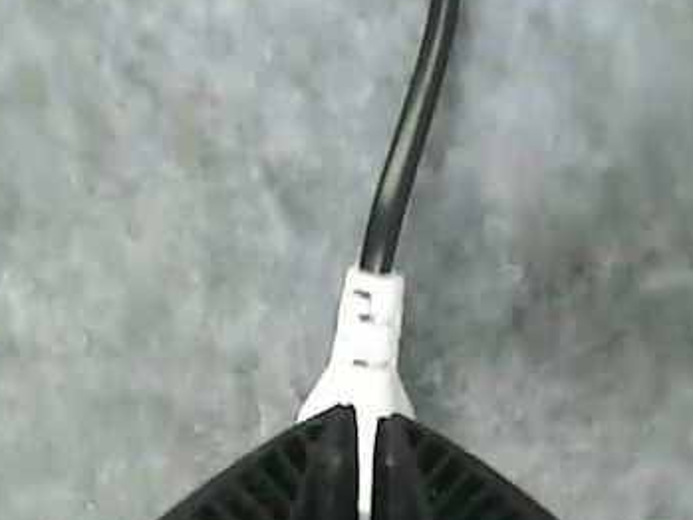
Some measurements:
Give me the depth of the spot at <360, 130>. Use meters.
0.149 m

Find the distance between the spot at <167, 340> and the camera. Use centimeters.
15.8 cm

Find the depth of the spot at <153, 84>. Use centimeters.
15.1 cm

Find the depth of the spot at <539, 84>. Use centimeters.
14.6 cm

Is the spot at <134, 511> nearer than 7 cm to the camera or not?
no

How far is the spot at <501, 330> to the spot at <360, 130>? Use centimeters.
4.2 cm

